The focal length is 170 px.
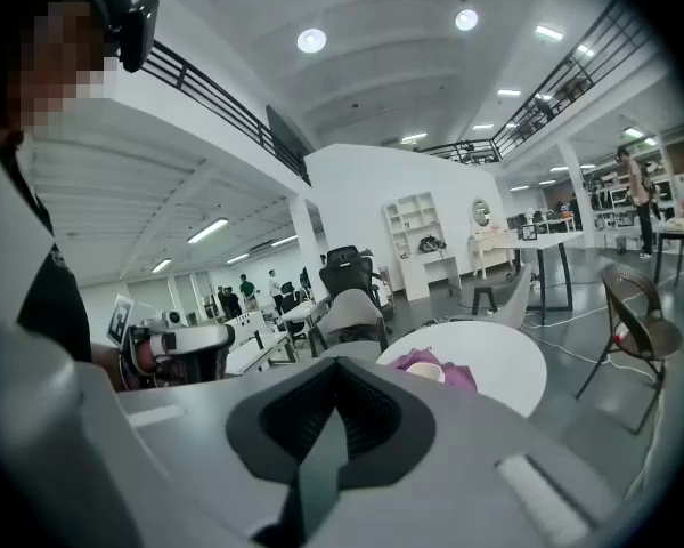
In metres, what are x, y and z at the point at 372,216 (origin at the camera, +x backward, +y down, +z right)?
(-3.451, -1.192, 0.623)

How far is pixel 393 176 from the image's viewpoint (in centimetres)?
328.5

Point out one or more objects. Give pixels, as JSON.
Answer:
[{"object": "mug", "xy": [426, 372]}, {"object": "cloth", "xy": [461, 377]}, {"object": "table", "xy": [505, 360]}]

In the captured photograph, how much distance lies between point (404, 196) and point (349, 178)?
124.5 cm

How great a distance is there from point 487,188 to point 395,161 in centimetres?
215.5

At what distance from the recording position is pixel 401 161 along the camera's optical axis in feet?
10.593

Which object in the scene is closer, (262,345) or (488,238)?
(262,345)

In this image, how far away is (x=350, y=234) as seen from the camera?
11.810ft

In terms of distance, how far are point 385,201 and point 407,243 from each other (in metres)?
0.986

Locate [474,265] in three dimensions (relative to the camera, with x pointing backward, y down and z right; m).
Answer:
(-3.079, -0.193, 2.756)

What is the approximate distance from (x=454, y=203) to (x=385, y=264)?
6.365ft

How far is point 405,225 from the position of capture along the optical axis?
3237 mm

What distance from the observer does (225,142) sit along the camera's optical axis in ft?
4.392

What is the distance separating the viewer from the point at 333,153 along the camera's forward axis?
3562 mm

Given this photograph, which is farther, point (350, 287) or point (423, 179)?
point (423, 179)

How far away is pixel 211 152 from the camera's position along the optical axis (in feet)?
4.153

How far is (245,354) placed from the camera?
51.80 inches
